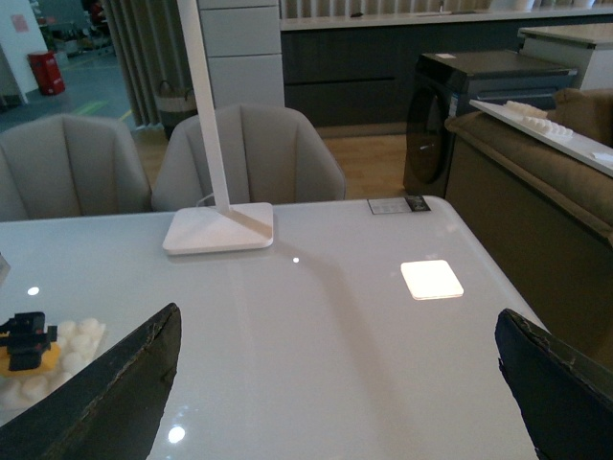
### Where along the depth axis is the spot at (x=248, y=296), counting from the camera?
The spot at (x=248, y=296) sits about 25.4 inches away.

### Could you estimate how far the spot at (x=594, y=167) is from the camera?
It's about 43.4 inches away.

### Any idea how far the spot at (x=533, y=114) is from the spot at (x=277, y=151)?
roughly 44.2 inches

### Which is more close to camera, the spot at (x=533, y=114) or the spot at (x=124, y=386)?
The spot at (x=124, y=386) is the nearer one.

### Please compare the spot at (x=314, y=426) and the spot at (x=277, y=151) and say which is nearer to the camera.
The nearer one is the spot at (x=314, y=426).

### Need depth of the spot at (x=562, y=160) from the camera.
It's 46.9 inches away.

